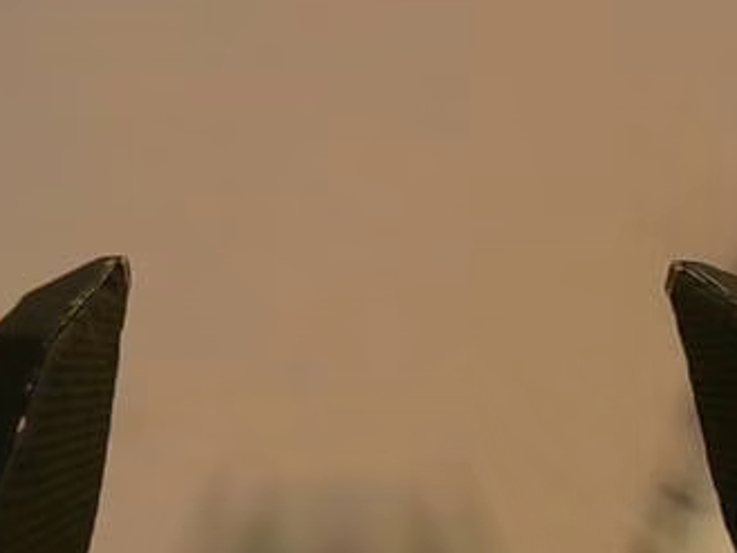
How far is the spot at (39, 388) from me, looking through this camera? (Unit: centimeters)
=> 8.1 cm
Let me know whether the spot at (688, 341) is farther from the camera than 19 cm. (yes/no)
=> no
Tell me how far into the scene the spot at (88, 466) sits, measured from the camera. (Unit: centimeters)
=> 9.3 cm
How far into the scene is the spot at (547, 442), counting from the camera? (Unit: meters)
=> 0.442 m
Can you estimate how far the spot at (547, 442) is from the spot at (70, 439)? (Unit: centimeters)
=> 37.6 cm
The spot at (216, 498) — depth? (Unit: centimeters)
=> 41.1 cm
